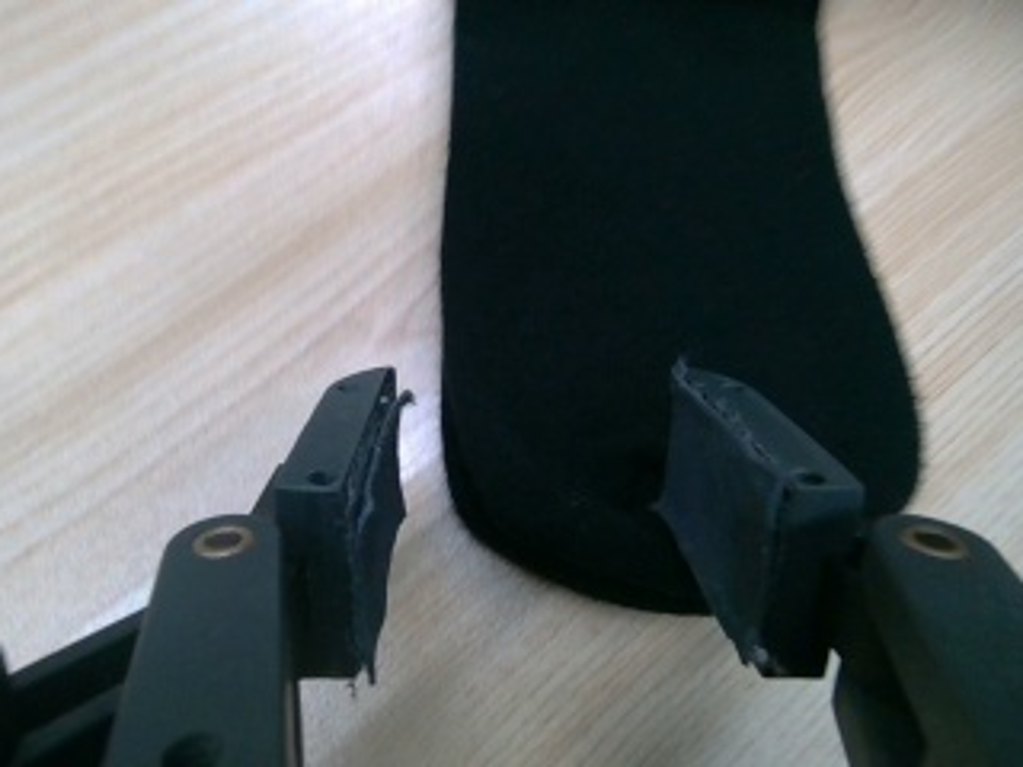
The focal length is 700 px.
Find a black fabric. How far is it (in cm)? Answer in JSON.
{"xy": [650, 241], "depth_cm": 13.6}
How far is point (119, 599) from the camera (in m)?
0.12
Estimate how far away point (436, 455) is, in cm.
11.7
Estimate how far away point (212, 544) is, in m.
0.07
